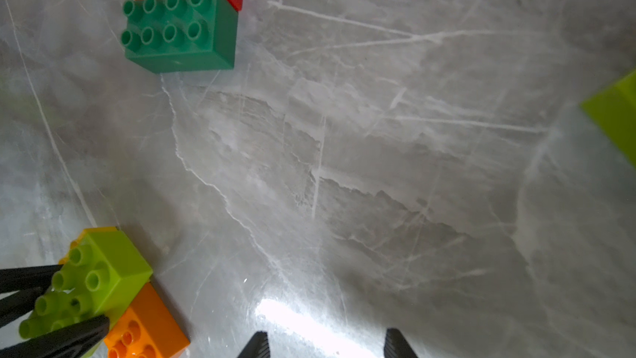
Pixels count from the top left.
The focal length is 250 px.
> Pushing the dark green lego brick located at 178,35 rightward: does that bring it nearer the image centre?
Yes.
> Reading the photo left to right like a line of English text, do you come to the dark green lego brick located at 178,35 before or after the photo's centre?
Before.
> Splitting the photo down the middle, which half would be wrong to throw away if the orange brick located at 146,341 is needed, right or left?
Left.
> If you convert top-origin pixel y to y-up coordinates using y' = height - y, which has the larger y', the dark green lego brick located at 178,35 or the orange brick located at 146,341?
The dark green lego brick.
